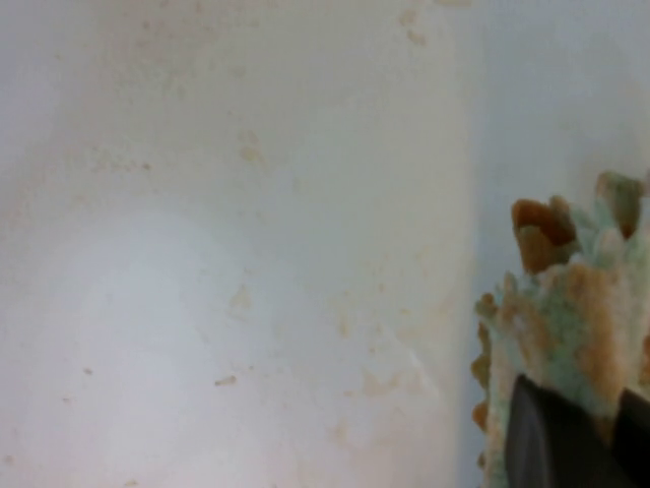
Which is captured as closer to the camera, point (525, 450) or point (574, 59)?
point (525, 450)

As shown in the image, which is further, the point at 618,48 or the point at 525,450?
the point at 618,48

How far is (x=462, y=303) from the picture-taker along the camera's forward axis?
0.176 m

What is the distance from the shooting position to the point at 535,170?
0.171 metres

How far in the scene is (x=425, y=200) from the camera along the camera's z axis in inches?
7.20

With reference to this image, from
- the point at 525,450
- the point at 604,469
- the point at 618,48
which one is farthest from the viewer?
the point at 618,48

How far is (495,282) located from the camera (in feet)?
0.567

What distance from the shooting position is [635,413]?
97 mm

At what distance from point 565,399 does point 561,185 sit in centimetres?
8.2

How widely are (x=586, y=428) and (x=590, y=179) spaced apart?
91 mm

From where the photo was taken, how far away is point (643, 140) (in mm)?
160

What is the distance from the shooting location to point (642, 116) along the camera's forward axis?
16.1 centimetres

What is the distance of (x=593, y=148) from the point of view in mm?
165

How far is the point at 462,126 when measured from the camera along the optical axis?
0.590 ft

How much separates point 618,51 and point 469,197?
0.054 meters

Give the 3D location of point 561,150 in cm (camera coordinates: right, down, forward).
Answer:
(6.7, -2.7, 16.8)

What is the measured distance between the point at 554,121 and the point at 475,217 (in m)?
0.033

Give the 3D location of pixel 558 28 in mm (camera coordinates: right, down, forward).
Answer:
(67, -61, 171)

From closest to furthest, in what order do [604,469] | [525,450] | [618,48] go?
1. [604,469]
2. [525,450]
3. [618,48]

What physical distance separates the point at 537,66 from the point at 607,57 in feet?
0.058

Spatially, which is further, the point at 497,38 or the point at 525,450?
the point at 497,38

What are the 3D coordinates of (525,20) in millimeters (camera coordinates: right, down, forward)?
(59, -65, 175)
